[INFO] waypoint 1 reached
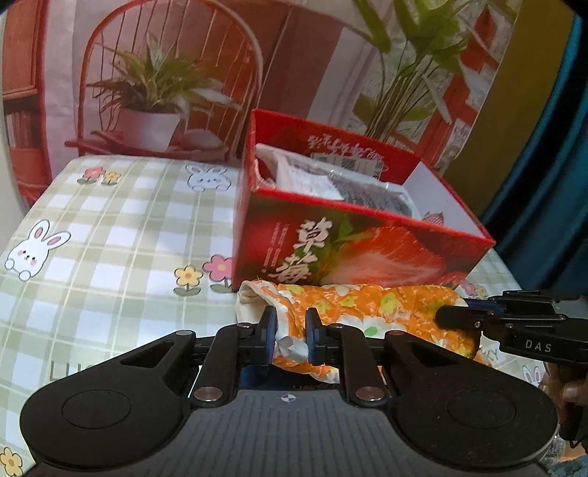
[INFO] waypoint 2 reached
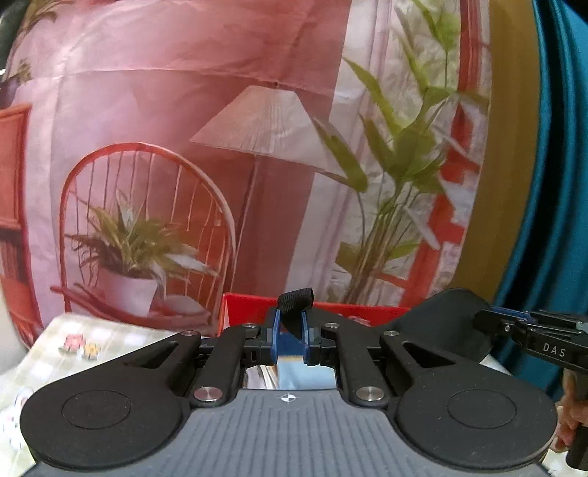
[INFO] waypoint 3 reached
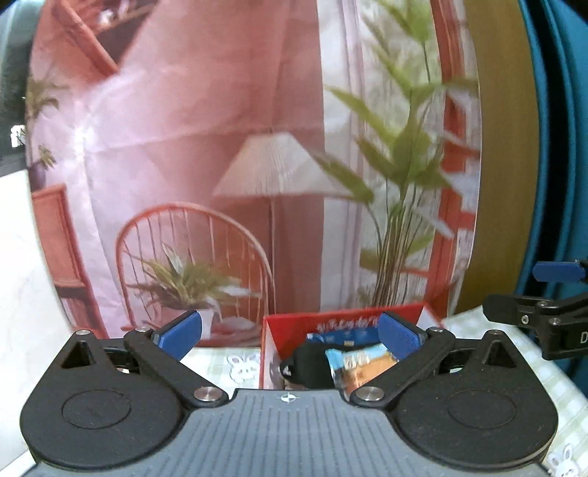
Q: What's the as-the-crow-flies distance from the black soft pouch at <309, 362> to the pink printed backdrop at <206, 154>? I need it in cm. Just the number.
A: 41.8
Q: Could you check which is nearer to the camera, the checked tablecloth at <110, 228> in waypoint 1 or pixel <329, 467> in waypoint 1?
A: pixel <329, 467> in waypoint 1
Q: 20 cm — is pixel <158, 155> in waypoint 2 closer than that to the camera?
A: Nope
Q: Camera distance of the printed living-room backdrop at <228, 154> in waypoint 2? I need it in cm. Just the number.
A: 43.1
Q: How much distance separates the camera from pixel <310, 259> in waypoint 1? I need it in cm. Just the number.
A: 25.5
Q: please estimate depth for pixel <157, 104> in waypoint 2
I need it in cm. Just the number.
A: 38.7
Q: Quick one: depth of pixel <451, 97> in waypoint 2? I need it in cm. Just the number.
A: 43.2
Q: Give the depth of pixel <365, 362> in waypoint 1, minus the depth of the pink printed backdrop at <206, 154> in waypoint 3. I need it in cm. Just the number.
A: -42.8
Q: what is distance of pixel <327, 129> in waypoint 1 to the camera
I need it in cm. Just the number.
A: 38.2
